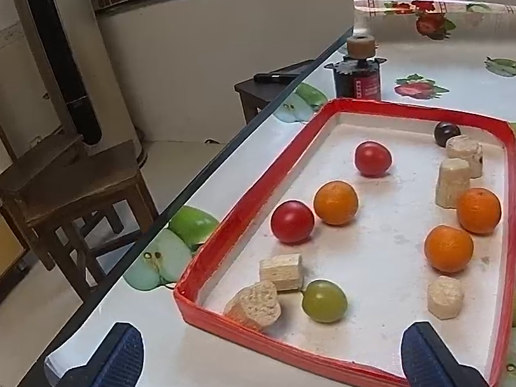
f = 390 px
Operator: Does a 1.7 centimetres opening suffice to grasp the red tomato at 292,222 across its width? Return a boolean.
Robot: False
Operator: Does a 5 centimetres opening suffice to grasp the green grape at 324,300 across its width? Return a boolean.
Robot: True
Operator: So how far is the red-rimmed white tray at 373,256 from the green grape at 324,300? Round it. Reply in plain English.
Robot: Best guess: 7 centimetres.
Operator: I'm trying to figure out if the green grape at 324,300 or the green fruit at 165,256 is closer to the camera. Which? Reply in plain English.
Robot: Looks like the green grape.
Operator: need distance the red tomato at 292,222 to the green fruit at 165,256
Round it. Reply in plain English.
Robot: 10 centimetres or so.
